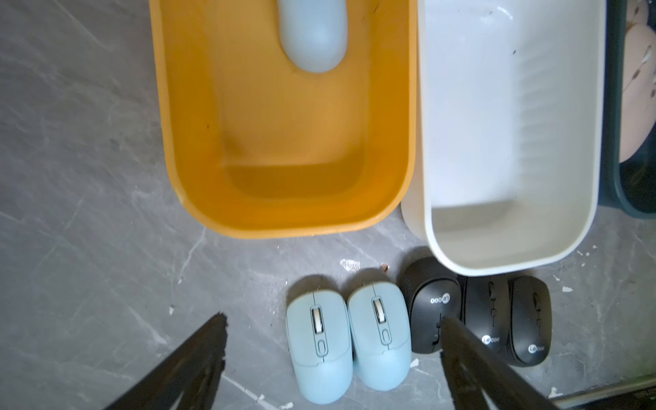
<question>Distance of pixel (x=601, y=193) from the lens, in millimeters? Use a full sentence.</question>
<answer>Pixel (x=601, y=193) lies at roughly 224 millimeters from the camera.</answer>
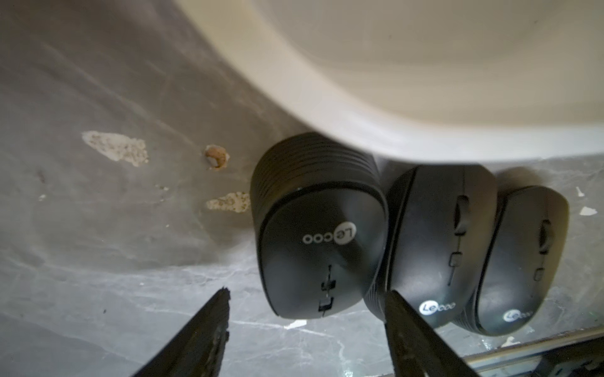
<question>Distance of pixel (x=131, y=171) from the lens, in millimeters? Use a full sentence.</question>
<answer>Pixel (x=131, y=171) lies at roughly 88 millimeters from the camera.</answer>
